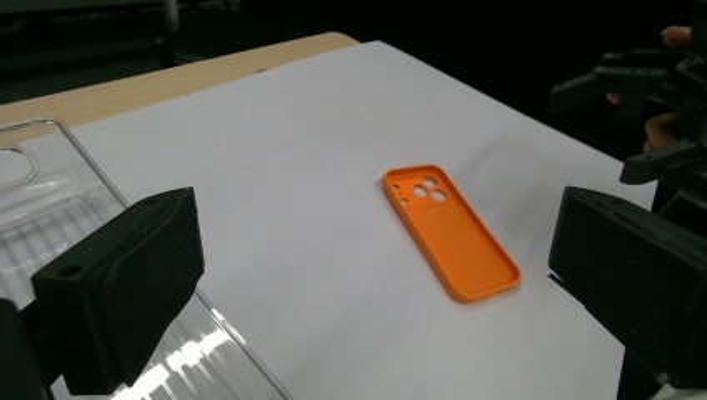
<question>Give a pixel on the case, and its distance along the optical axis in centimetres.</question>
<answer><451, 229>, 35.4 cm</answer>
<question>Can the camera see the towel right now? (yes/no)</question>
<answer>No.</answer>
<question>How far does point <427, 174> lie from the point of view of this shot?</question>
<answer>40.1 cm.</answer>
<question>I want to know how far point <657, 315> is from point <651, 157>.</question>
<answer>22.6 cm.</answer>
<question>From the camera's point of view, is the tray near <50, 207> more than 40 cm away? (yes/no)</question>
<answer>No.</answer>
